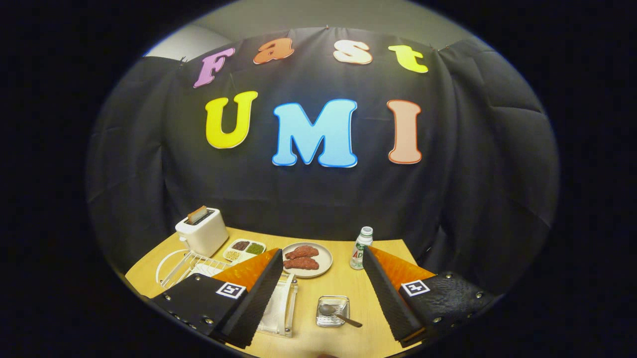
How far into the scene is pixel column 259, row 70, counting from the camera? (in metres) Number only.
0.533

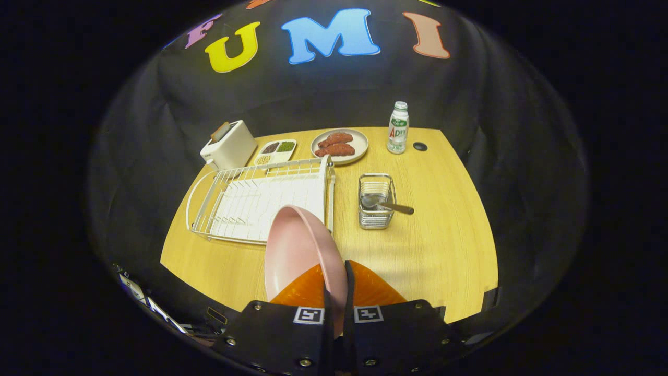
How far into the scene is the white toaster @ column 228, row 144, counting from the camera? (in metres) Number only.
0.484

